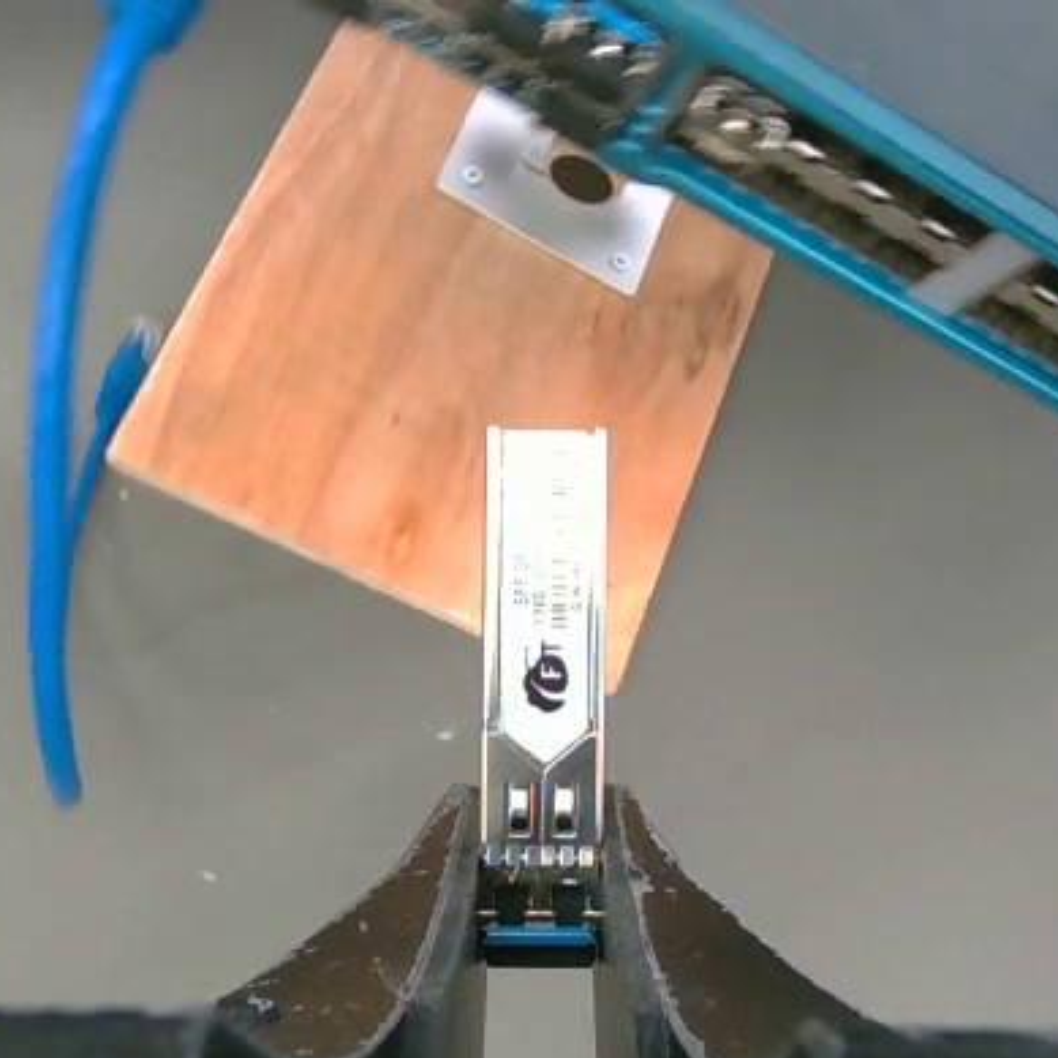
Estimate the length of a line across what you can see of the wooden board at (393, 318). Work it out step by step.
Real size ≈ 22.2 cm
Edge pixels: (222, 238), (700, 462)
Size in the image = √((700 − 222)² + (462 − 238)²) = 528 px
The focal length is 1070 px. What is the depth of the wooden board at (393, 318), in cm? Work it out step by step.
Distance from the camera = focal length × real size ÷ size in the image = 1070 × 22.2 ÷ 528 = 45.0 cm
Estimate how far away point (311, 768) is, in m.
0.415
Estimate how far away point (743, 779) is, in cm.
48.1
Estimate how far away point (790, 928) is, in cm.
47.9
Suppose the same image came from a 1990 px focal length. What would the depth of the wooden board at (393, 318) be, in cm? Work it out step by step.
Distance from the camera = focal length × real size ÷ size in the image = 1990 × 22.2 ÷ 528 = 83.7 cm
